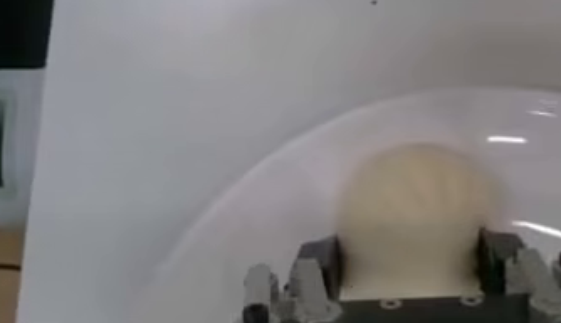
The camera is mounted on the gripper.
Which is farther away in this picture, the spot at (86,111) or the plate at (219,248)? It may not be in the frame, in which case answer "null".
The spot at (86,111)
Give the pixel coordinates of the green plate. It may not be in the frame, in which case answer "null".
null
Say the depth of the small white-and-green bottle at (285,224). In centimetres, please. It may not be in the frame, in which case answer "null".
null
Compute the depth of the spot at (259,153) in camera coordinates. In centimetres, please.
25.9 cm
